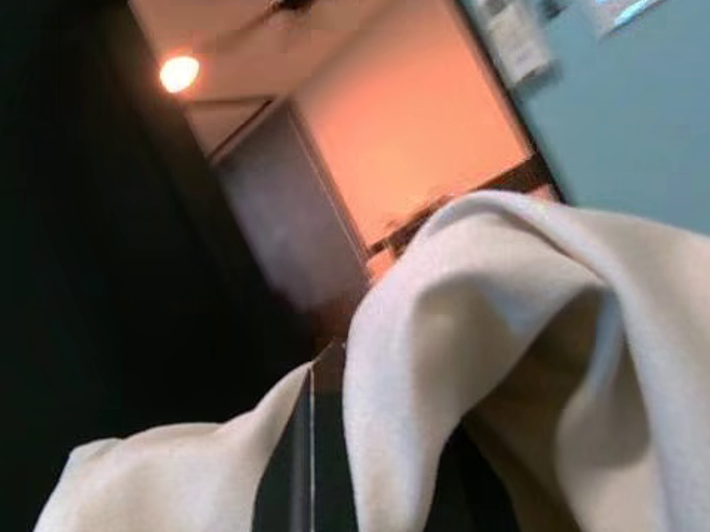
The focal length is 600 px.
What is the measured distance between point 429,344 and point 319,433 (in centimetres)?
1.8

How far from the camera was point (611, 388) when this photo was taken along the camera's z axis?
2.96 inches

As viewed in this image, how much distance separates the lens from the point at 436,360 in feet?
0.222

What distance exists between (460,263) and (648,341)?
0.077 feet

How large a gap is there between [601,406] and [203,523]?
0.055m

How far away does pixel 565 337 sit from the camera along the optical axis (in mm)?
78

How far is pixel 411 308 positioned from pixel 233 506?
39 millimetres

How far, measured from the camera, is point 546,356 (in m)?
0.079

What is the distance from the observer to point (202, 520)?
83mm

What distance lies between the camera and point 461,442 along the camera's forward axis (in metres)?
0.078

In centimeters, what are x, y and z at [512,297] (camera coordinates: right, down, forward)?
(1.9, 0.4, 7.4)

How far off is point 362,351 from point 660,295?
0.122ft

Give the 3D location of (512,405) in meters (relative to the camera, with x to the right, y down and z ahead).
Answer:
(0.021, 0.018, 0.080)

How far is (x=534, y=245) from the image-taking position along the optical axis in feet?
0.262

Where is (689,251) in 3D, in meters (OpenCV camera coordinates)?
(0.046, -0.002, 0.086)

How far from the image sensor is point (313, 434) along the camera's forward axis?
0.239 ft

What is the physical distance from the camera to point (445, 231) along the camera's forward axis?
9.0 cm
